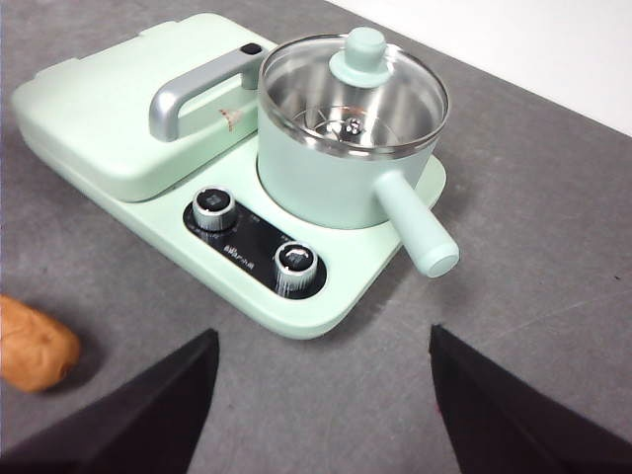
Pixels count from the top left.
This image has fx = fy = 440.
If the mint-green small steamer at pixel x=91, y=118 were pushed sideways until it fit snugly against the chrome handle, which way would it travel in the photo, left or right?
right

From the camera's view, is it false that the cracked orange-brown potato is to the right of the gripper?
yes

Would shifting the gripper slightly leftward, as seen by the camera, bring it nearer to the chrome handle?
yes

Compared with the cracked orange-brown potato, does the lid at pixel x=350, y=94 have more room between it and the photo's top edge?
no

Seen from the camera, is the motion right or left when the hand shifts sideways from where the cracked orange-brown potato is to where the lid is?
right

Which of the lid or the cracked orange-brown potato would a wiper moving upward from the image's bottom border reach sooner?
the cracked orange-brown potato

